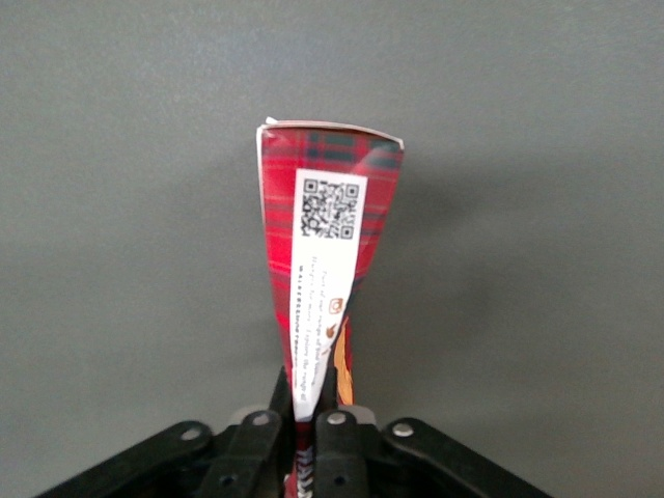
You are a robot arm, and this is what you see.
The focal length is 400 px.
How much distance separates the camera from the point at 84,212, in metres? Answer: 0.221
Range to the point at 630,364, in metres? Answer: 0.257
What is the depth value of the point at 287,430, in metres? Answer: 0.126
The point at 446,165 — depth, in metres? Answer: 0.218
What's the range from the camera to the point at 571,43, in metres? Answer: 0.202
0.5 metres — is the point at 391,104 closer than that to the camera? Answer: Yes
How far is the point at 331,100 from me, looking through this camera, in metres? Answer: 0.207
